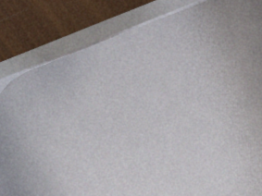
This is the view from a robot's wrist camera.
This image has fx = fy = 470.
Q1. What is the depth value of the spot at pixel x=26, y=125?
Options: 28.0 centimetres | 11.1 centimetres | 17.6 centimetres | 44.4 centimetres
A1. 17.6 centimetres

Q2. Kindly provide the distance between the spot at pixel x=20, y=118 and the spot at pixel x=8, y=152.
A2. 1.4 centimetres

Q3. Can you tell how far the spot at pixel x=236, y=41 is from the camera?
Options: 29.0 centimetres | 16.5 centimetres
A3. 16.5 centimetres

